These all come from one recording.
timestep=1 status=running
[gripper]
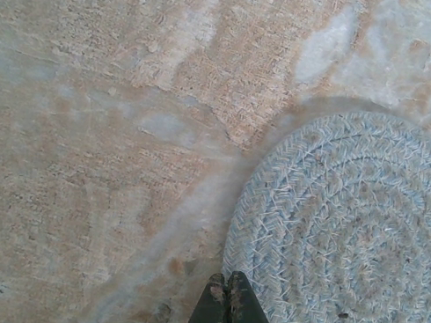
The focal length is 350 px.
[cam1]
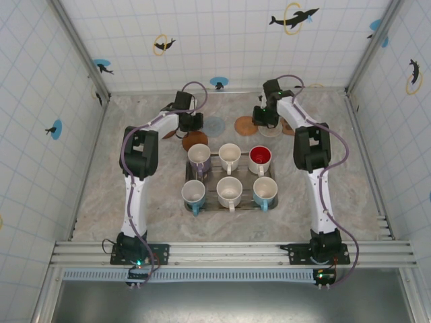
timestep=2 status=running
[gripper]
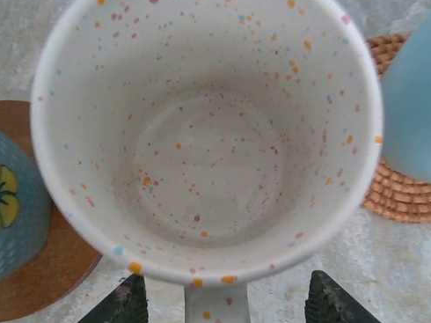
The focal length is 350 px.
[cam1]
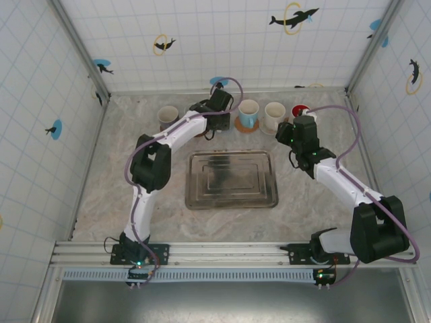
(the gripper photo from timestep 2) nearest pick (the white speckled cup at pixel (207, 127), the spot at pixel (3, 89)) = The white speckled cup at pixel (207, 127).
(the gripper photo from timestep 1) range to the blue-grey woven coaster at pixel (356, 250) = 4 in.
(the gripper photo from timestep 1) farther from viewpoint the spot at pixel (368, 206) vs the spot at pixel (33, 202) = The spot at pixel (368, 206).
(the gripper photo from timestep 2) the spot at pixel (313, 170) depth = 5 in.
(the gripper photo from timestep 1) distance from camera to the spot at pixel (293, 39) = 5 in.
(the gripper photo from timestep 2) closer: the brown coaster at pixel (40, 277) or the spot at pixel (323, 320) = The spot at pixel (323, 320).
